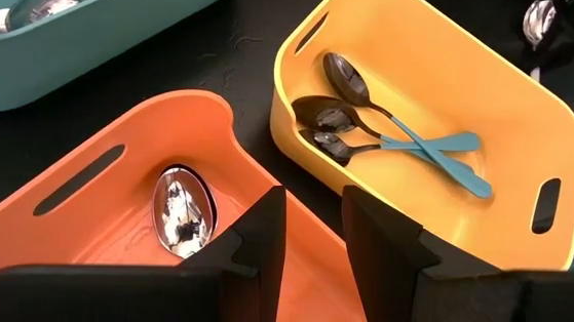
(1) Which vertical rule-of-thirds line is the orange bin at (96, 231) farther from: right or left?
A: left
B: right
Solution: B
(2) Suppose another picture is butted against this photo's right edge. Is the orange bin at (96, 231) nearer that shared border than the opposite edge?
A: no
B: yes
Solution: A
